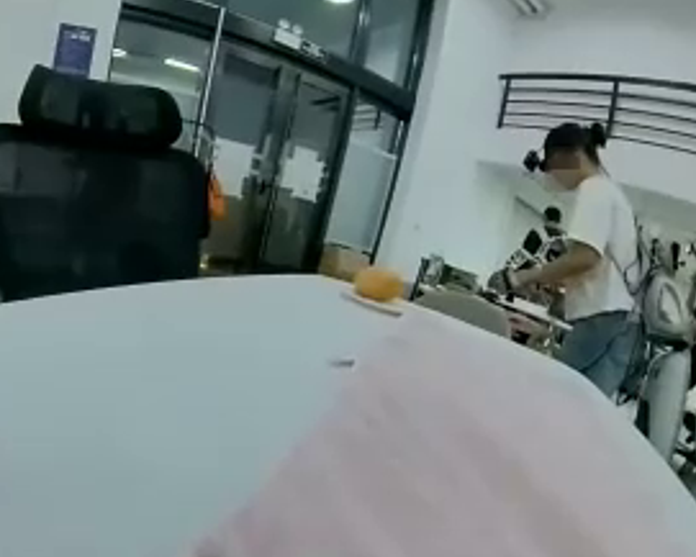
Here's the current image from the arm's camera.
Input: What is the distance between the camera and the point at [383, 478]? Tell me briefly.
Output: About 7.2 in from the camera.
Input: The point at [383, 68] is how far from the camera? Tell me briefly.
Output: Close to 205.0 in.
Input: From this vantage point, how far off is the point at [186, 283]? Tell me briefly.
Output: The point at [186, 283] sits about 20.3 in away.
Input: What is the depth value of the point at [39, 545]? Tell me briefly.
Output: It's about 3.2 in away.
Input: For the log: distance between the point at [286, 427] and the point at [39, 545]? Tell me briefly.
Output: Close to 6.2 in.
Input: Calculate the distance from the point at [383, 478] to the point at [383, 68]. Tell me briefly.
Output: They're about 228.1 in apart.
